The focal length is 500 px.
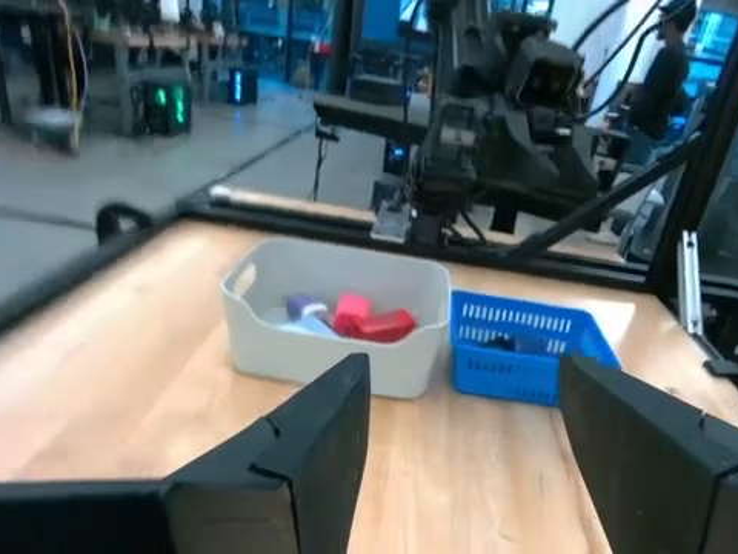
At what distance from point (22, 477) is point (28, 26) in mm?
4437

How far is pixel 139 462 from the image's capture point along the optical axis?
1.162 feet

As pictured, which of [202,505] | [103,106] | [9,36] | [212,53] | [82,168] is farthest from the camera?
[212,53]

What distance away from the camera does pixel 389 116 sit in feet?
3.612

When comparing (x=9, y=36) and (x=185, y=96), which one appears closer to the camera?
(x=9, y=36)

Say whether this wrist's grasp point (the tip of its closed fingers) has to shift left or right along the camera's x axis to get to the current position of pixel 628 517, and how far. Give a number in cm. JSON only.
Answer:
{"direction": "right", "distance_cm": 2.0}

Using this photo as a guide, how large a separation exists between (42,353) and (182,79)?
16.217 feet

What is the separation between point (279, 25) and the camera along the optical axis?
5301mm

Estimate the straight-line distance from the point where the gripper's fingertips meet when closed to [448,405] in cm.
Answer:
34.8

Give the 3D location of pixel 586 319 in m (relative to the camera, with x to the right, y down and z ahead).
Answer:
(0.229, 0.044, 0.503)

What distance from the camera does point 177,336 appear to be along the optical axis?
0.494 metres

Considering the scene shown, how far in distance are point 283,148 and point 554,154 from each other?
14.784 ft

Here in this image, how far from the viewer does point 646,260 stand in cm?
77.5

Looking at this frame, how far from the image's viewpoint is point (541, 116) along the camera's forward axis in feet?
1.390

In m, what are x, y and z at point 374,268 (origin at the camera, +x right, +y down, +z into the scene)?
(0.007, -0.009, 0.525)

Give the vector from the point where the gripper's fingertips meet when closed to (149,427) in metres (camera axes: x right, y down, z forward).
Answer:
(-0.182, 0.092, 0.277)

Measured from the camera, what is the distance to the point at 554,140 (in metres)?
0.421

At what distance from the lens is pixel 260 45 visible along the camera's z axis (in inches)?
210.51

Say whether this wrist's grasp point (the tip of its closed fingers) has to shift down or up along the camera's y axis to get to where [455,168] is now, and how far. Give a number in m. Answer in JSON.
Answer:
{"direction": "up", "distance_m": 0.113}

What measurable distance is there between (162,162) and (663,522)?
4285 millimetres

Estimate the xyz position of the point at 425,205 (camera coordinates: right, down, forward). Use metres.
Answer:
(0.084, -0.105, 0.731)

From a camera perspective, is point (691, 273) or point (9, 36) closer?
point (691, 273)

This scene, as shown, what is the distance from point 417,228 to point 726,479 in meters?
0.708

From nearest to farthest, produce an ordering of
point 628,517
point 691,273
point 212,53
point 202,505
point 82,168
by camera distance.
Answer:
point 202,505
point 628,517
point 691,273
point 82,168
point 212,53

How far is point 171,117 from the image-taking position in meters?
4.523

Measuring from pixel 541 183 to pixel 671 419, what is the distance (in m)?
0.318

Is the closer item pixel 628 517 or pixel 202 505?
pixel 202 505
